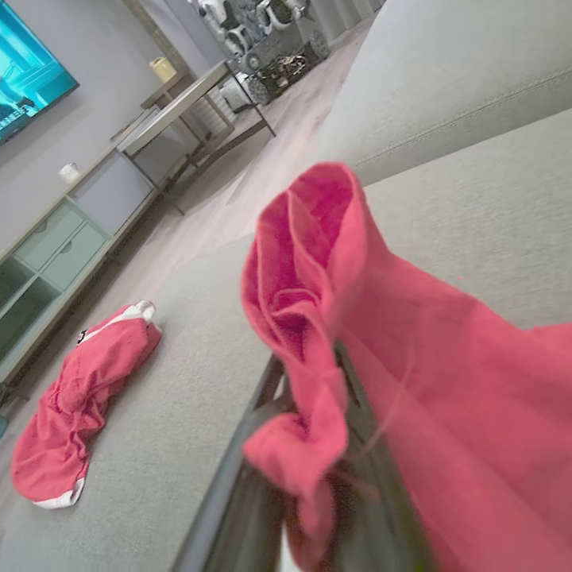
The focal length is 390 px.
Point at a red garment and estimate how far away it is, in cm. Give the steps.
Pixel: (116, 346)
Opposite edges: (32, 500), (131, 306)
Size in the image = sqrt((131 - 32)^2 + (500 - 306)^2) = 218 px
Physical size: about 22.1 cm
Depth = focal length * physical size / size in the image = 390 * 22.1 / 218 = 39.5 cm
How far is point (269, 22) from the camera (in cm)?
287.3
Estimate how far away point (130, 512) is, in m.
0.31
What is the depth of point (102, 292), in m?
2.25
